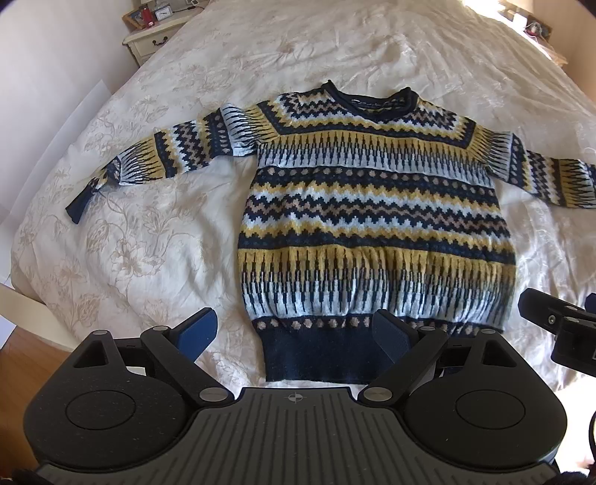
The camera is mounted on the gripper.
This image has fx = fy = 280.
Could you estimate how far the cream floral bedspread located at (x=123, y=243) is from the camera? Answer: 0.366 m
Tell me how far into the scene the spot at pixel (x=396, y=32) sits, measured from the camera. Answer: 0.661 m
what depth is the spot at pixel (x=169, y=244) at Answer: 0.368 m
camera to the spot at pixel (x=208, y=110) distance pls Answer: 0.502 m
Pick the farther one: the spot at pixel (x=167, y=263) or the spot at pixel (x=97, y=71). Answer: the spot at pixel (x=97, y=71)
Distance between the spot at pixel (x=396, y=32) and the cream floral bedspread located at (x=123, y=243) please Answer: 0.970 m
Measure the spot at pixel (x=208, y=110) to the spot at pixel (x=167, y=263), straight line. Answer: 0.336 m
